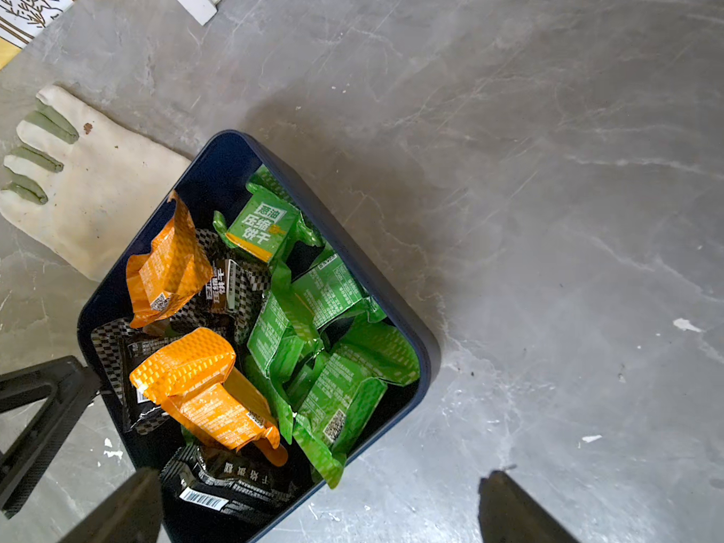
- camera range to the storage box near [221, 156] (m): 0.228
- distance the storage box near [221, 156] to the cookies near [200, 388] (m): 0.137
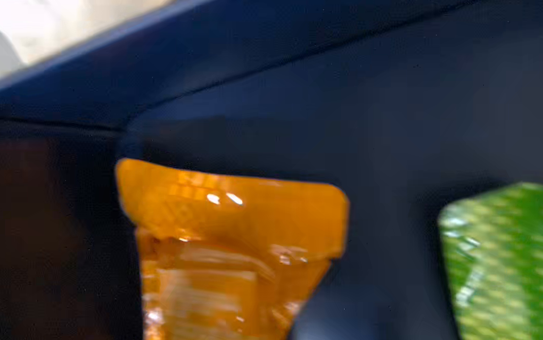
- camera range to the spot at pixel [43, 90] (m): 0.076
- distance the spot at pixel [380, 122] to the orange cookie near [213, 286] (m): 0.069
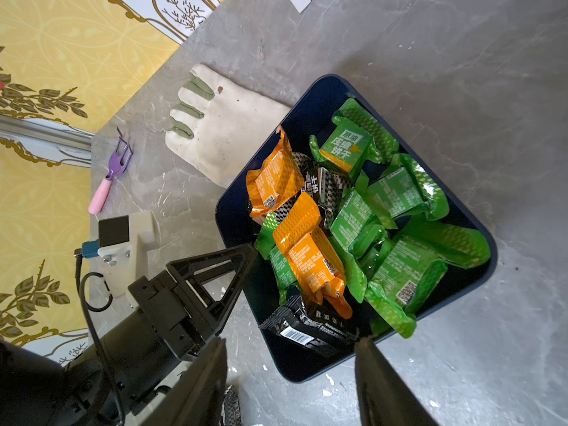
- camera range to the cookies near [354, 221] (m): 0.191
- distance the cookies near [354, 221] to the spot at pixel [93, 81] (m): 0.657
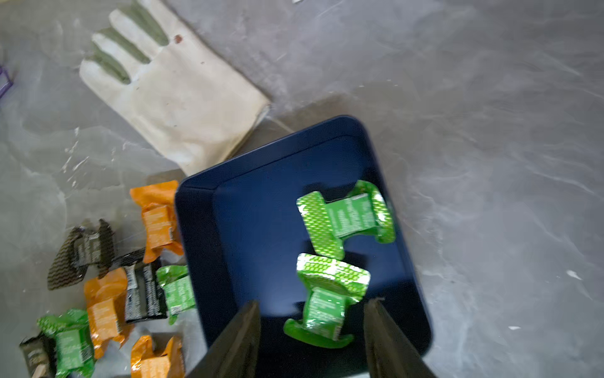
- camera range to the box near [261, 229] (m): 0.242
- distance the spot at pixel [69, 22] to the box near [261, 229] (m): 0.419
